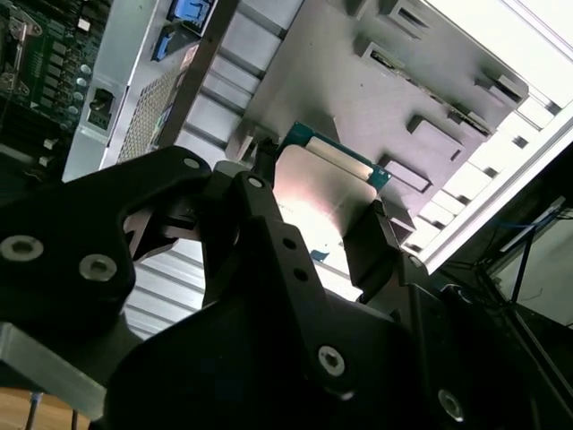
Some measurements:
* **camera range to pixel (49, 314) (millimetres):** 59
* **pixel (382, 212) observed depth (millimetres):** 144
* **more distant: pixel (318, 253) or pixel (71, 79):** pixel (71, 79)
* **Euclidean pixel (270, 207)–pixel (127, 68) (millimetres):** 109
* **distance from camera to pixel (553, 296) (millimetres):** 1377
* **pixel (270, 207) z-depth (millimetres):** 103
* **pixel (127, 68) range from camera (millimetres):** 160
